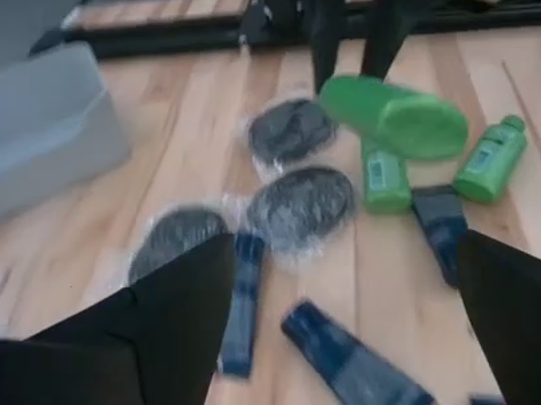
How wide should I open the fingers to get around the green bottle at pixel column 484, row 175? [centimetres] 3.5 cm
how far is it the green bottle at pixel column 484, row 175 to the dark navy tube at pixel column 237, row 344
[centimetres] 23.2 cm
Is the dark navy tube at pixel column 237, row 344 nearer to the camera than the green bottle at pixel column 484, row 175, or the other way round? the dark navy tube
